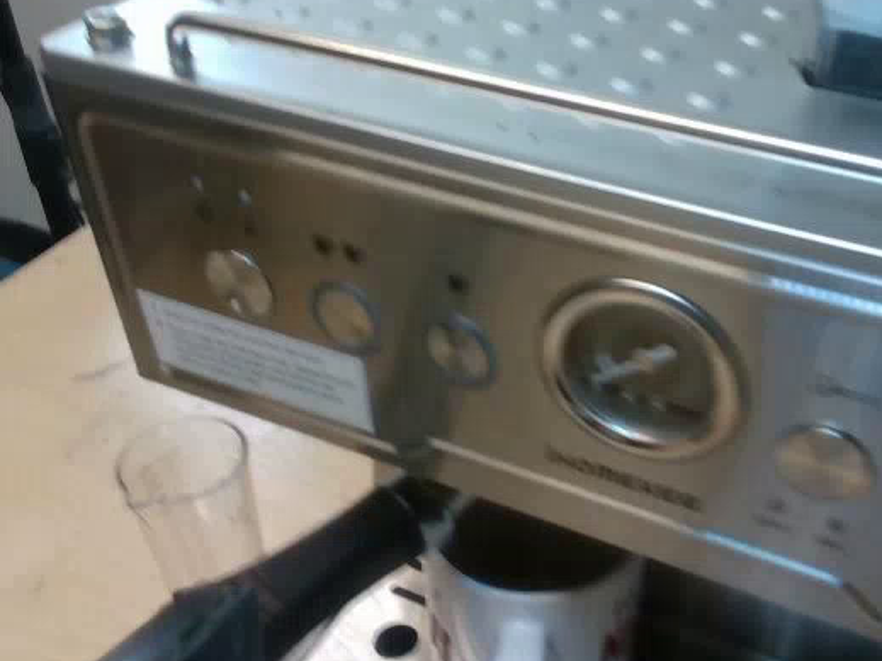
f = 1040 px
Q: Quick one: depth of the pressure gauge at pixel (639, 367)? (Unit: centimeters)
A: 22.3 cm
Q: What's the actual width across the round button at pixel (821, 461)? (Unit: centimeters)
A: 2.0 cm
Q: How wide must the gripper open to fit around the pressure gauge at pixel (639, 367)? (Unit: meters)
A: 0.045 m
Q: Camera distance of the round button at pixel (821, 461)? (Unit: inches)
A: 8.5 in
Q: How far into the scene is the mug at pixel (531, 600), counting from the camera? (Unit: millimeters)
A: 342 mm
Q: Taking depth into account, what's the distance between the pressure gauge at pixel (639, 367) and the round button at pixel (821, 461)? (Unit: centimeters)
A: 4.3 cm
